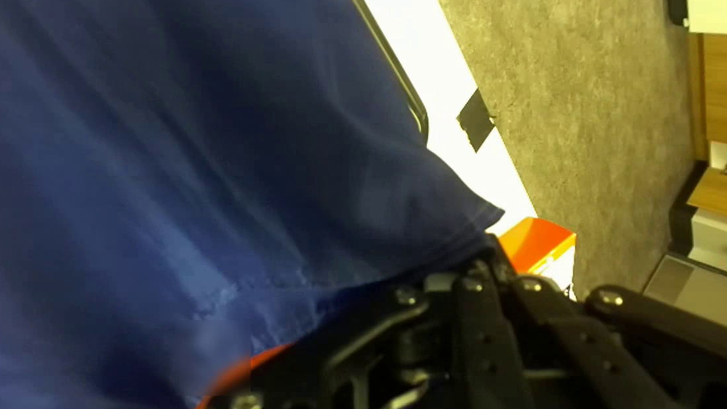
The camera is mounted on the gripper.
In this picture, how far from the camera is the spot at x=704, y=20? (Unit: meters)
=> 2.29 m
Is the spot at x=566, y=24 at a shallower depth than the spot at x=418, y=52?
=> no
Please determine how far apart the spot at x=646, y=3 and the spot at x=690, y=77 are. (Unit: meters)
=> 0.88 m
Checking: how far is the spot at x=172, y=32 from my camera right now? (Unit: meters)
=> 0.19 m
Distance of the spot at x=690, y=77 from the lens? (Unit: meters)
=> 2.75 m
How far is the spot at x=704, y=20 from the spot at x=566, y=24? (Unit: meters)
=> 1.03 m
